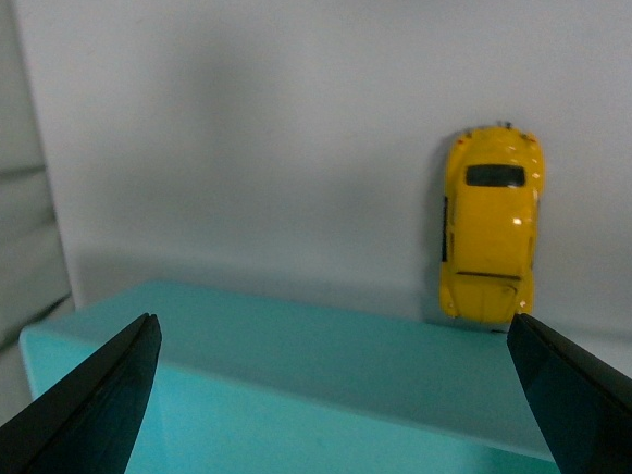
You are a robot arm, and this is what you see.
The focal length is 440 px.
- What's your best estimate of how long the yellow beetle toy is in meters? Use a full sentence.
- From one end to the other, the yellow beetle toy is roughly 0.100 metres.
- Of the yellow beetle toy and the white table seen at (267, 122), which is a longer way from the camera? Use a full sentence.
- From the camera's viewpoint, the farther of the yellow beetle toy and the white table is the white table.
